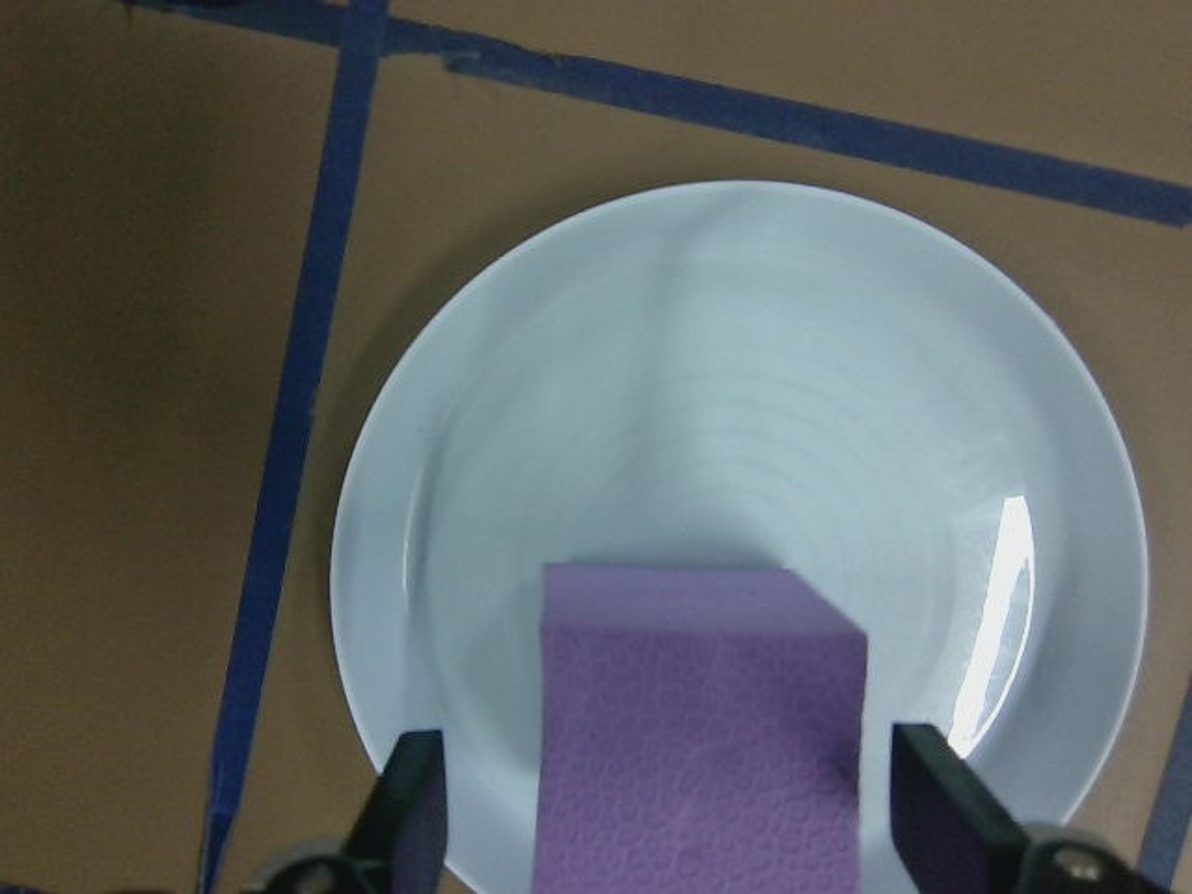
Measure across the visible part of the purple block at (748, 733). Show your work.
Real span ≈ 5.9 cm
Endpoints: (543, 726), (859, 737)
Apparent span = √((859 − 543)² + (737 − 726)²) = 316 px
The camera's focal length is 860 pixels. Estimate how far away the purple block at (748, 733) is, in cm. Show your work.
Distance = focal length × real span / apparent span = 860 × 5.9 / 316 = 16.1 cm
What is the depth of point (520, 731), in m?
0.222
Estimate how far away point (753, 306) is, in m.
0.213
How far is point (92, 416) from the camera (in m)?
0.223
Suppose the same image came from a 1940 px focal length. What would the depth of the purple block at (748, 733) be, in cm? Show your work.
Distance = focal length × real span / apparent span = 1940 × 5.9 / 316 = 36.2 cm
